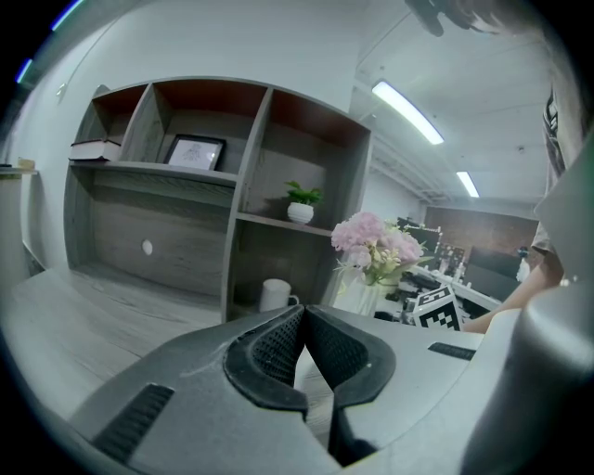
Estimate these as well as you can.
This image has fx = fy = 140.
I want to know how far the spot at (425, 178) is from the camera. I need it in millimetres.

That's 2673 mm.

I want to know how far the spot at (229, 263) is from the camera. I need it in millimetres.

That's 268 mm.

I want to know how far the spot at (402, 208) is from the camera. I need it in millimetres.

That's 2735 mm.

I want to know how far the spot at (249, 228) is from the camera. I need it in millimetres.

That's 386 mm.

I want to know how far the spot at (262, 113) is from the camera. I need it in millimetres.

That's 223 mm.

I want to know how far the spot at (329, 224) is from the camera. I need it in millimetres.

That's 437 mm.

